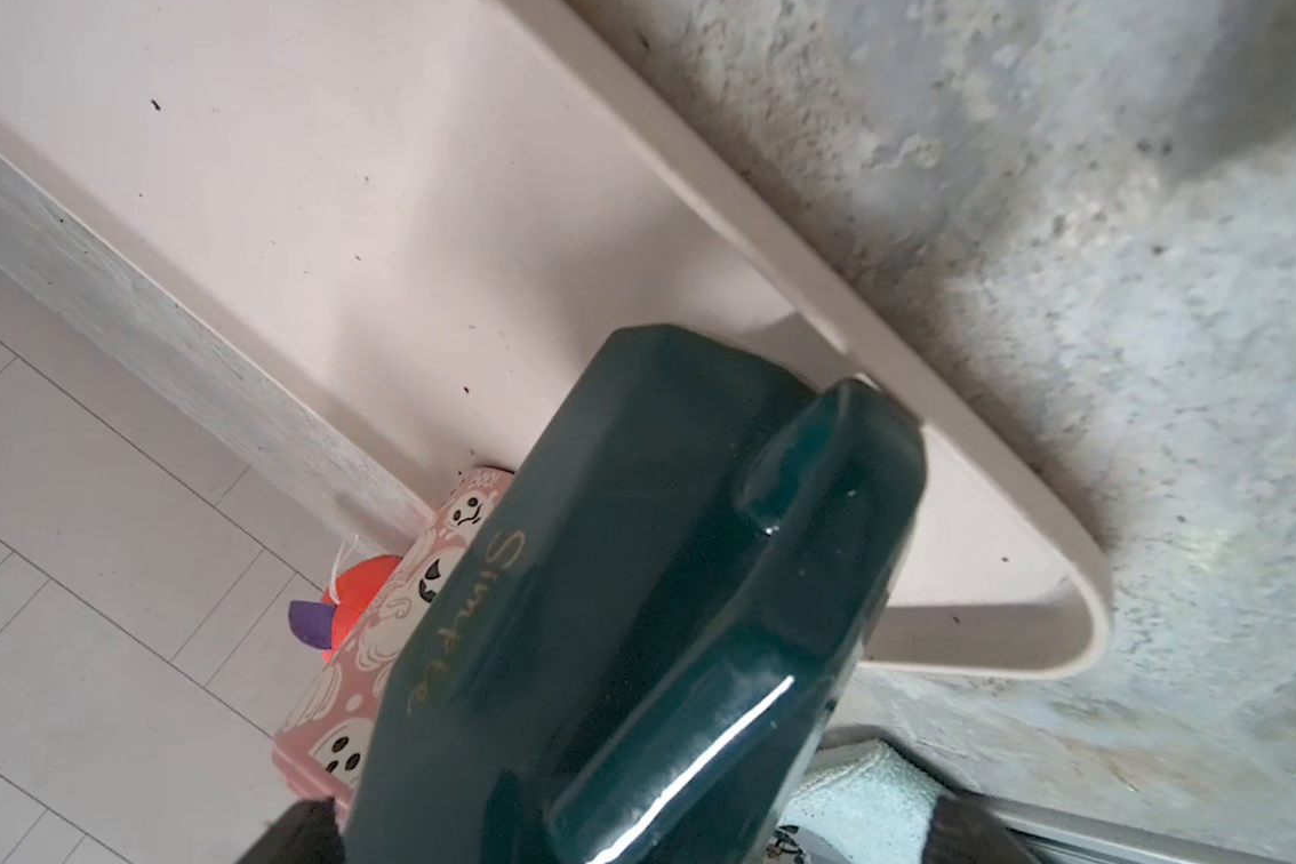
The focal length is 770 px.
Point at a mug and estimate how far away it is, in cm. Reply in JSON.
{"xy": [615, 674], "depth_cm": 12.4}
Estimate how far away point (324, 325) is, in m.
0.284
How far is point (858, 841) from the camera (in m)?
0.349
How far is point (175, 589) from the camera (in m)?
0.719
